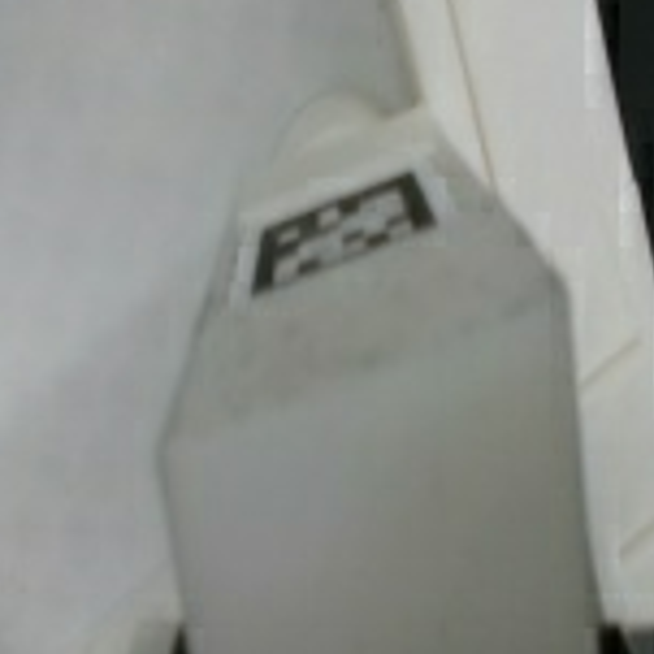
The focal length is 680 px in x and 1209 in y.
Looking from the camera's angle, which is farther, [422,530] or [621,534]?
[621,534]

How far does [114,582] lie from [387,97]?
8.2 centimetres

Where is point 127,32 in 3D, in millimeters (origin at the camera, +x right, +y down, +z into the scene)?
(-38, -32, 131)

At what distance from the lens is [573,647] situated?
0.06 meters

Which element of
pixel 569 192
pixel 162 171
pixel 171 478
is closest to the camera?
pixel 171 478

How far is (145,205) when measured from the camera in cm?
13.7

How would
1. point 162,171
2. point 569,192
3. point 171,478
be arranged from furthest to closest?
point 162,171 > point 569,192 > point 171,478

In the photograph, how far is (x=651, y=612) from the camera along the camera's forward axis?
0.409 ft

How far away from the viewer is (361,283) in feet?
0.20

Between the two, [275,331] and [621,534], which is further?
[621,534]

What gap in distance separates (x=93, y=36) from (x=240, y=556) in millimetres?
96

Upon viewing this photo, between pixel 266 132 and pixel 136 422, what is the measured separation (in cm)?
4.4

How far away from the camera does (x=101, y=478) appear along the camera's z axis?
0.15 m

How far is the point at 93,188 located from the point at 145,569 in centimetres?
4.7

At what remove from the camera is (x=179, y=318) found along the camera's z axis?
0.461ft

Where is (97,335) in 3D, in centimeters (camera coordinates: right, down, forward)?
(-4.6, 0.1, 14.1)

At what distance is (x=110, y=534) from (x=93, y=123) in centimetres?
4.9

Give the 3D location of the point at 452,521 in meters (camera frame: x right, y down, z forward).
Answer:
(0.010, 0.009, 0.053)

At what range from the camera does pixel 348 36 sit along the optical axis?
13.3 centimetres

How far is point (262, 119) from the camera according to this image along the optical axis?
0.14m

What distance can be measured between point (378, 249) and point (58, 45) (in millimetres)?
90

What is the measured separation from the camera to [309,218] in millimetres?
79
